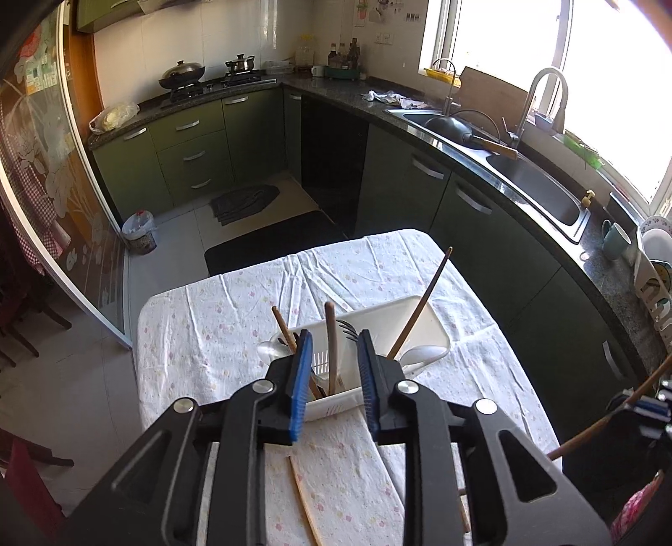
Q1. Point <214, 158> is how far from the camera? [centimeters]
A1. Approx. 147.1 cm.

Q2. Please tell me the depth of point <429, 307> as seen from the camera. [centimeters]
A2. Approx. 22.5 cm.

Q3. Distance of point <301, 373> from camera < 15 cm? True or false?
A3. True.

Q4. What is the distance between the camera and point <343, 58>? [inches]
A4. Approx. 49.9 in.

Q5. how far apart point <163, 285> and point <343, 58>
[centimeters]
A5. Approx. 183.1 cm.

